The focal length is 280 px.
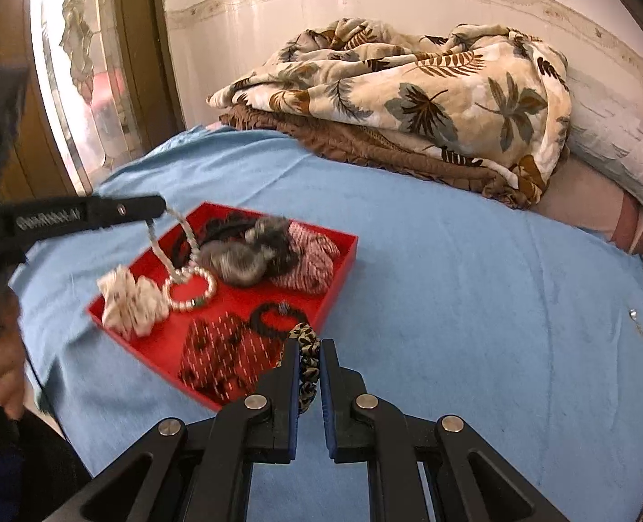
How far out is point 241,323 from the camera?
0.240 meters

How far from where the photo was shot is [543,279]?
0.315 meters

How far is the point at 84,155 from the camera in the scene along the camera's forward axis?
27.50 inches

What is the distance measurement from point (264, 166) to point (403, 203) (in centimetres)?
29.4

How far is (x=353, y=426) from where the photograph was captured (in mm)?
69

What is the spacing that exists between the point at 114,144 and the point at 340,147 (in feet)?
2.992

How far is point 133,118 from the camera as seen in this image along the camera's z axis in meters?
0.835

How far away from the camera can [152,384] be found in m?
0.208

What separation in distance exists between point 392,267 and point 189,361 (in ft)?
0.824

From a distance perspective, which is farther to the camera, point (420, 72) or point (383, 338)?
point (420, 72)

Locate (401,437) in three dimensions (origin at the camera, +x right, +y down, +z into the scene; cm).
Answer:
(2.2, 4.6, 6.1)

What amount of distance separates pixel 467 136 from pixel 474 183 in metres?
0.105

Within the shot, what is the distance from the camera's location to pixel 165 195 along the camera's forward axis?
0.468 metres

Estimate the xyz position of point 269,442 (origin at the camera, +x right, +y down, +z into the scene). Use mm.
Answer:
(-13, 48, 62)

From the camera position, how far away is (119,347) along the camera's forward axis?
23.3cm

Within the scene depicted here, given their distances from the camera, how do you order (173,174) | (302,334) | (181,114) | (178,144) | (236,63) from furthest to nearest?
(181,114)
(236,63)
(178,144)
(173,174)
(302,334)

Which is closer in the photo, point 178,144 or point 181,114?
point 178,144
